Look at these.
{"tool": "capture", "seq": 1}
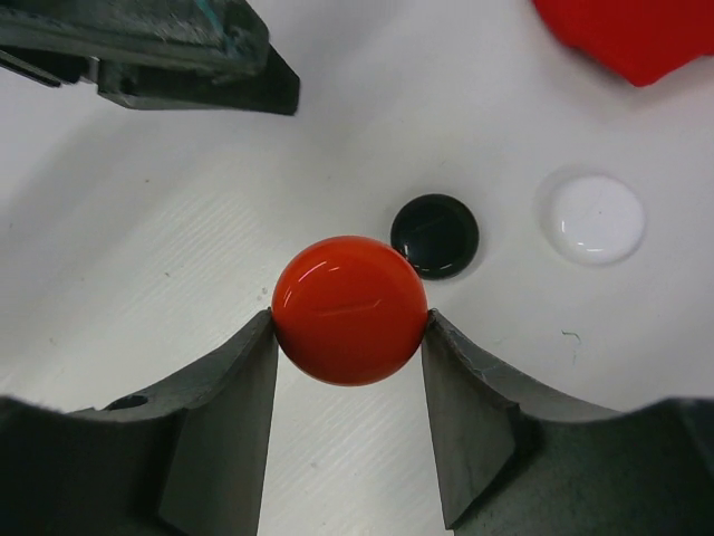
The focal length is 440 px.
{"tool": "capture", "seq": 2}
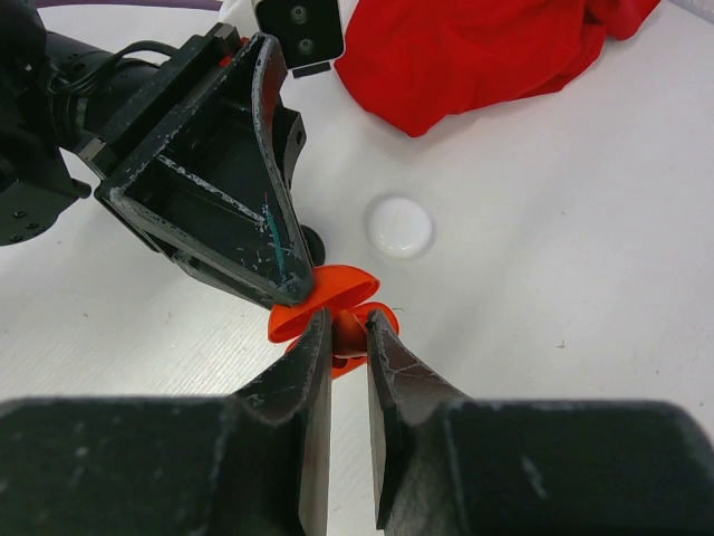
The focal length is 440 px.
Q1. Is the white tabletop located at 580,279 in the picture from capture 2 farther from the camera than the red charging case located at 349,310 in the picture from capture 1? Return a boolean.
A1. True

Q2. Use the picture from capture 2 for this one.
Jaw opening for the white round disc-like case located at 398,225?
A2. About 5.2 cm

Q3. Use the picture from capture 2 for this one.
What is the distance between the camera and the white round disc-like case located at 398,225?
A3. About 34.0 cm

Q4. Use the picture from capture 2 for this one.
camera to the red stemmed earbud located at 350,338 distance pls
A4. About 14.2 cm

